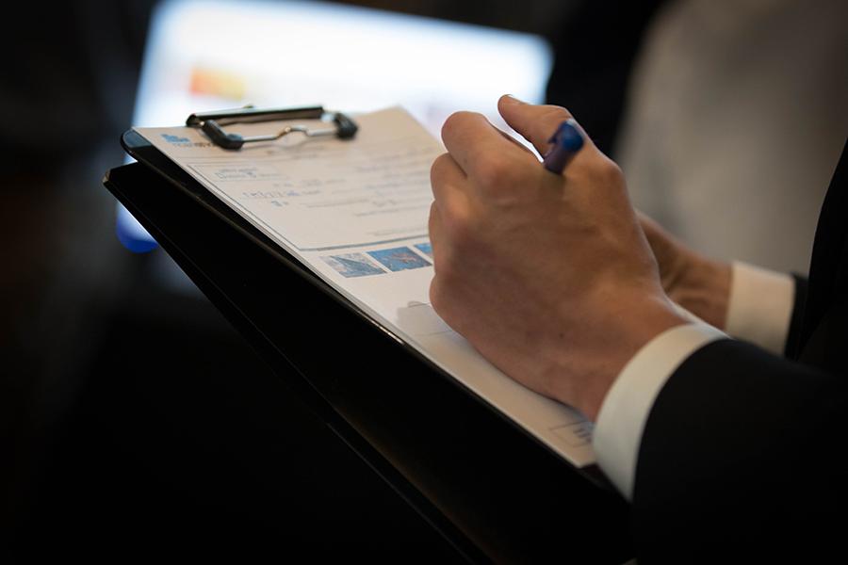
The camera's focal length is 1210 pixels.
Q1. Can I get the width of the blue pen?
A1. Something like 13 mm.

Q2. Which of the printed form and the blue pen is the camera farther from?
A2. The printed form is deeper.

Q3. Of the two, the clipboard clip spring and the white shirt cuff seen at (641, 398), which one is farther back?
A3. I'd go with the clipboard clip spring.

